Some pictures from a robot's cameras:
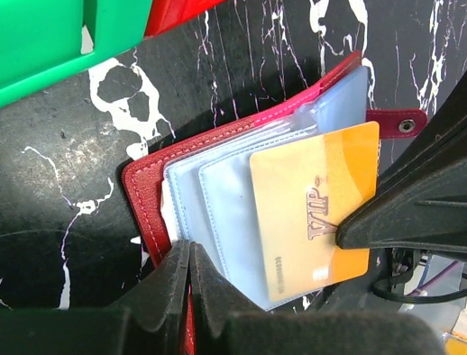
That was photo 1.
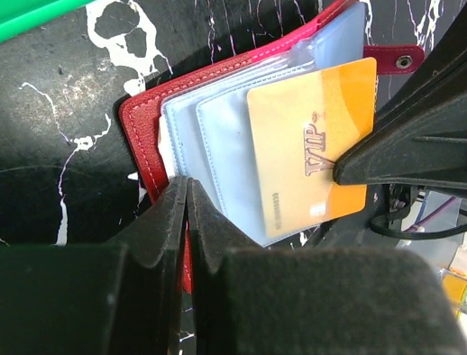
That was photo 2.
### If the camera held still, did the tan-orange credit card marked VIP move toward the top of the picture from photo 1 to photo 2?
Yes.

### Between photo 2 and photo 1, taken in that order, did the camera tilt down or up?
Up.

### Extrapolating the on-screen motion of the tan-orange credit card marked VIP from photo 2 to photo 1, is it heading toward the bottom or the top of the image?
The bottom.

